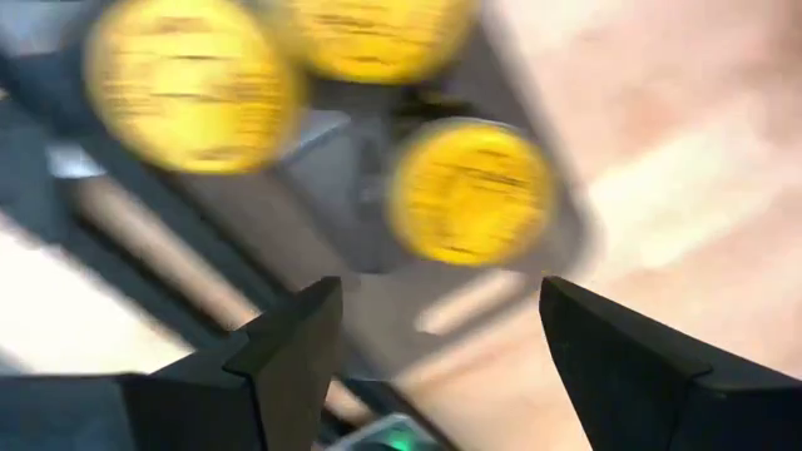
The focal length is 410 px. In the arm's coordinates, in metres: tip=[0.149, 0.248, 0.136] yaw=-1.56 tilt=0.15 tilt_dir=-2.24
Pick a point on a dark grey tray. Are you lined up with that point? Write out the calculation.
Dark grey tray: at (338, 199)
Going straight down, the gripper lands at: (424, 248)
Error right in the image ~ -0.034 m
Error up in the image ~ -0.026 m (measured parallel to the ground, though from here the point appears above the landing spot)
Image right, in the arm's axes = (cos(yaw), sin(yaw)) = (cos(-1.56), sin(-1.56)) = (0.011, -1.000)
Image up, in the arm's axes = (-sin(yaw), cos(yaw)) = (1.000, 0.011)
Move = error right * image right + error up * image up = -0.034 * (0.011, -1.000) + (-0.026) * (1.000, 0.011) = (-0.026, 0.034) m
Goal = tip + move = (0.149, 0.248) + (-0.026, 0.034) = (0.123, 0.282) m
Distance to move = sqrt((-0.026)**2 + 0.034**2) = 0.043 m
Lined up (within 0.02 m)? 0.043 >= 0.02, so no
